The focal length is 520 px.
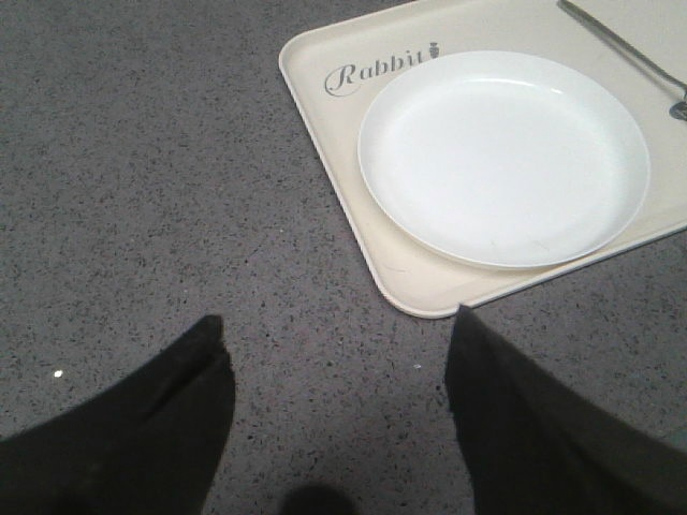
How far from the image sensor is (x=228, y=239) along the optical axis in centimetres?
34.0

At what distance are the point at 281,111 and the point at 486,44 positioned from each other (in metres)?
0.174

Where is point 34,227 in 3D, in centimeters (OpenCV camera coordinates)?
(-20.7, -0.4, 35.4)

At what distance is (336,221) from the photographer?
0.343 metres

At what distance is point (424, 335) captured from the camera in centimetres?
29.8

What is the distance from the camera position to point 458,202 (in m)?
0.344

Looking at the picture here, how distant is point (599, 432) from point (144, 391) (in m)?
0.066

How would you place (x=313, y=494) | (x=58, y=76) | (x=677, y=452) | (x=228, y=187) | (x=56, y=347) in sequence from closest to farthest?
(x=677, y=452), (x=313, y=494), (x=56, y=347), (x=228, y=187), (x=58, y=76)

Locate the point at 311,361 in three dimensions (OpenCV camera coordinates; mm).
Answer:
(-18, 71, 294)

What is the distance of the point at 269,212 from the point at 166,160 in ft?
0.303

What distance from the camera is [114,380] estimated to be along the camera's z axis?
0.965 ft

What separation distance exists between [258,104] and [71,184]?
145mm

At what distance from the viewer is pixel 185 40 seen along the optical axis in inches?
17.86

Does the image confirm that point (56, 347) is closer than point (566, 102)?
Yes

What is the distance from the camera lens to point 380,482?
0.259m

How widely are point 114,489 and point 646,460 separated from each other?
0.068m

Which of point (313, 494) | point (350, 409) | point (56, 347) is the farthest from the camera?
point (56, 347)

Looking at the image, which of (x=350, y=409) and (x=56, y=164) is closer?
(x=350, y=409)

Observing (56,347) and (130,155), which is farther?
(130,155)

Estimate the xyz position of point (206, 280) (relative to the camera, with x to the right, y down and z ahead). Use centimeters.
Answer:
(-8.5, 2.9, 32.5)

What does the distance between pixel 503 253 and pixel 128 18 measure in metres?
0.388

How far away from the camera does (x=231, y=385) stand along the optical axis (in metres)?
0.110

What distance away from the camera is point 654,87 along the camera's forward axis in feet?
1.277
